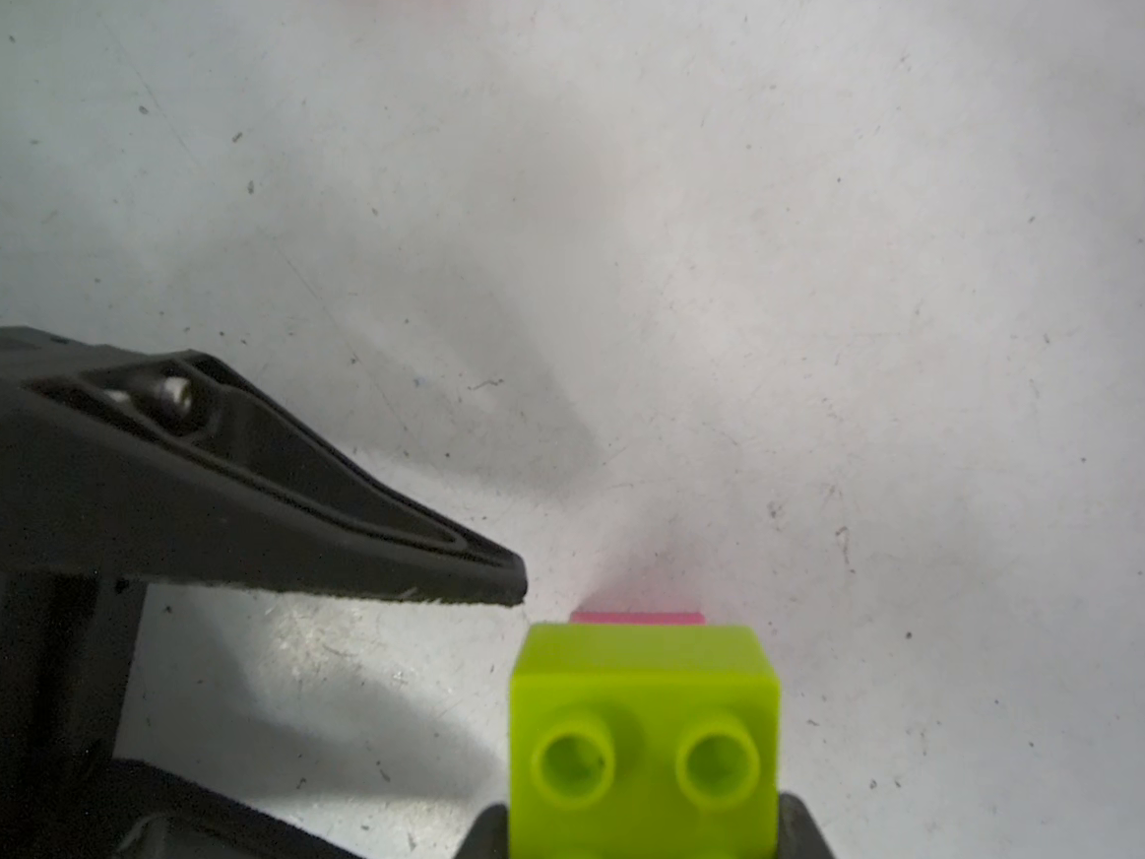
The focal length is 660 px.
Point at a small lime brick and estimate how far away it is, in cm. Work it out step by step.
Location: (647, 710)
Edges: (509, 837), (773, 841)
Size in pixels = √((773 - 509)² + (841 - 837)²) = 264 px
Real size ≈ 3.1 cm
Depth = focal length × real size / size in pixels = 660 × 3.1 / 264 = 7.8 cm
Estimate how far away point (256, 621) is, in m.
0.152
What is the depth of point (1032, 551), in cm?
15.3
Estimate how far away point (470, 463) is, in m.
0.149
